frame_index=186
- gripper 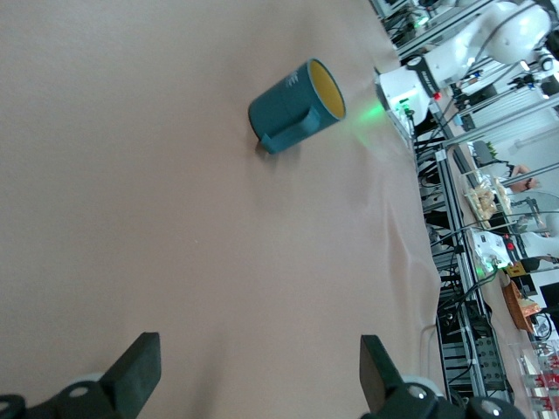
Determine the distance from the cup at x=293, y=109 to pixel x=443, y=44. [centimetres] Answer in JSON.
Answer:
{"result_cm": 83.8}
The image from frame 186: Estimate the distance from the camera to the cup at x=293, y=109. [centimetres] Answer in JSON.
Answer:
{"result_cm": 38.1}
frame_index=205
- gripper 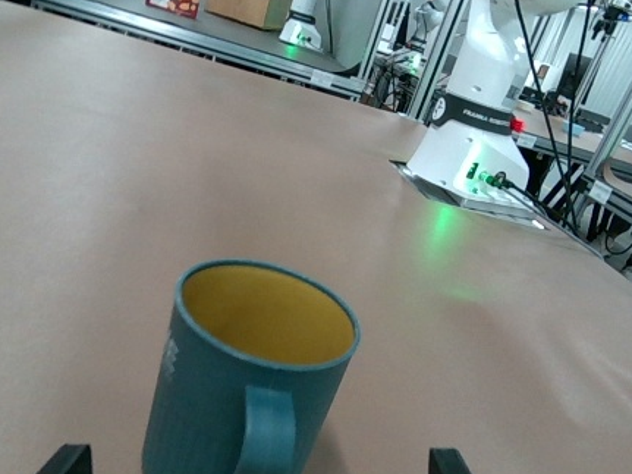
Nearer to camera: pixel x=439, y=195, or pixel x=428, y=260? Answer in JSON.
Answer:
{"result": "pixel x=428, y=260"}
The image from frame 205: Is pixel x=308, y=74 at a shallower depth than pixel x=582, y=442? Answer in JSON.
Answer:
{"result": false}
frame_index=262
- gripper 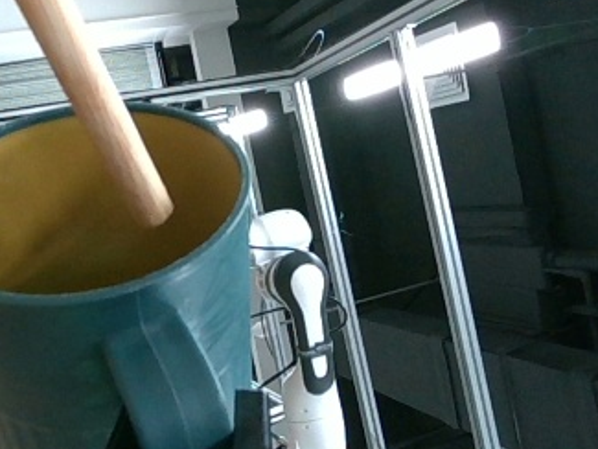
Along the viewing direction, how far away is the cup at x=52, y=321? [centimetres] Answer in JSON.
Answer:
{"result_cm": 12.4}
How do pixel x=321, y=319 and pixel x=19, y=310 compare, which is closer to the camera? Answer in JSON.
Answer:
{"result": "pixel x=19, y=310"}
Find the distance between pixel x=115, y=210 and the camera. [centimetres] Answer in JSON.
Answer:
{"result_cm": 17.6}
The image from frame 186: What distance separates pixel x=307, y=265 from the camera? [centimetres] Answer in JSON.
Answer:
{"result_cm": 40.9}
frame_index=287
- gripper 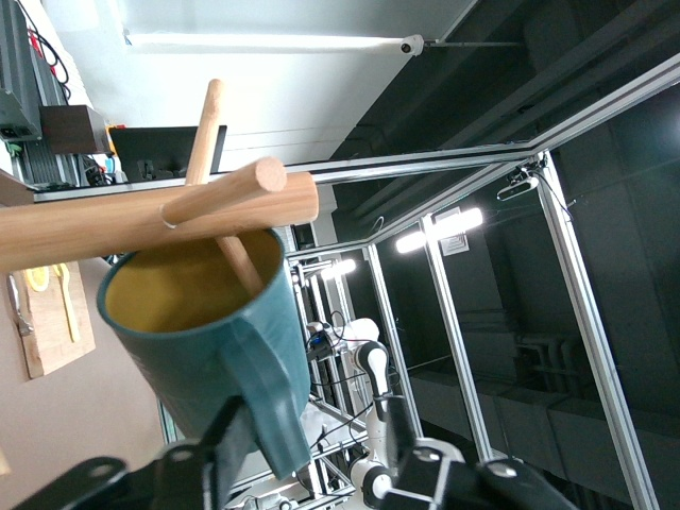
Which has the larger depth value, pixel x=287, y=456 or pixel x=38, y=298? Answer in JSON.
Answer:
{"result": "pixel x=38, y=298"}
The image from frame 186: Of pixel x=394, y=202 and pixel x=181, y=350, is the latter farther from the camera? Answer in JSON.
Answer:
{"result": false}
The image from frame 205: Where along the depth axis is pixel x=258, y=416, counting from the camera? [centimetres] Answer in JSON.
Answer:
{"result_cm": 19.2}
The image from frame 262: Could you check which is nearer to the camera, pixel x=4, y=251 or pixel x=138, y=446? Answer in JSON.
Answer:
{"result": "pixel x=138, y=446"}
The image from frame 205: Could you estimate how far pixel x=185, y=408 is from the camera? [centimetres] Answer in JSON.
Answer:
{"result_cm": 21.7}
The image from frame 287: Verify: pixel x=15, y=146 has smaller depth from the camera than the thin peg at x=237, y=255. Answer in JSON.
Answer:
{"result": false}
